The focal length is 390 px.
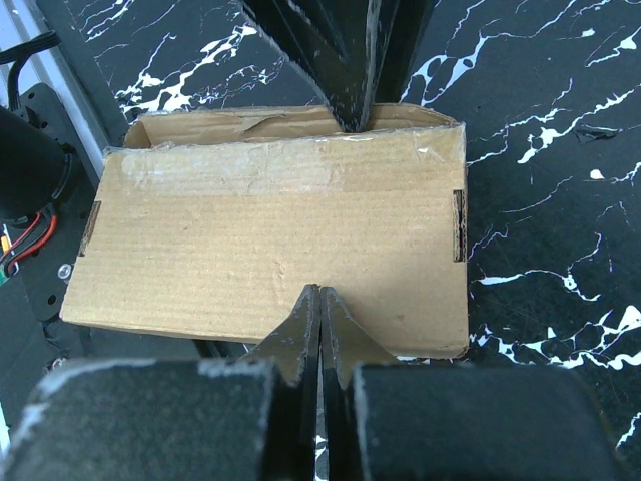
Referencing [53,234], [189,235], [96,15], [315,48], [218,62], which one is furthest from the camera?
[96,15]

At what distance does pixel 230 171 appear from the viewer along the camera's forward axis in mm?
183

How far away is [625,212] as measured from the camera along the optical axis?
183mm

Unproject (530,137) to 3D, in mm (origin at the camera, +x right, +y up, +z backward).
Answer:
(110, 57, -208)

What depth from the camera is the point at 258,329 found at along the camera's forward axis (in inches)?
6.12

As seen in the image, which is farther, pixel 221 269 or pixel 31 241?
pixel 31 241

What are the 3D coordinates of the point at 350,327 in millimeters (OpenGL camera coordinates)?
(7, -21, -101)

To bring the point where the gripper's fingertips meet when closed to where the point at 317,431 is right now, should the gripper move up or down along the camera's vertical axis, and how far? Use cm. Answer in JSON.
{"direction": "down", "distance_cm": 2.1}

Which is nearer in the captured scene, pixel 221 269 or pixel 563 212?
pixel 221 269

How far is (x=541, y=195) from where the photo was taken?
7.72 inches

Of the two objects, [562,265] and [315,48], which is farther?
[562,265]

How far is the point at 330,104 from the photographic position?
0.17m

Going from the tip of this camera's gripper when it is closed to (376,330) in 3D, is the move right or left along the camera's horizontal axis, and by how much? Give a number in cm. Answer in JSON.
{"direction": "right", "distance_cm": 2.1}

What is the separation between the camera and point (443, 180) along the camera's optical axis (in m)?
0.16

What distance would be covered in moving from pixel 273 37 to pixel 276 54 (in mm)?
132

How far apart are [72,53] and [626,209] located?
0.42 m

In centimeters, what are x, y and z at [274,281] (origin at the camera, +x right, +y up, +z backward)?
(-2.0, -1.5, -16.0)

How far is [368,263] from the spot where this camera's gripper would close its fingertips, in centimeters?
2.3

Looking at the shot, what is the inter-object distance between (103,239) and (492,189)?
196 mm

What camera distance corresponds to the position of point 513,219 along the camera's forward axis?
19.6 centimetres

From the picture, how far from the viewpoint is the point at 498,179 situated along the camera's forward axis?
204 mm

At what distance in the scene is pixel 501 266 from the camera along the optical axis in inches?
7.46

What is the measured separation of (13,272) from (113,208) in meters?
0.13

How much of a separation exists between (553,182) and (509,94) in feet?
0.19

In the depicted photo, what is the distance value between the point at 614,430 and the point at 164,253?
0.667 ft

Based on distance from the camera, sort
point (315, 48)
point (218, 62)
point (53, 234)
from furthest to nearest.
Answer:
point (218, 62) > point (53, 234) > point (315, 48)

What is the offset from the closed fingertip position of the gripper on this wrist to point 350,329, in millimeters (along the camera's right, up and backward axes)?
(8, -2, 49)
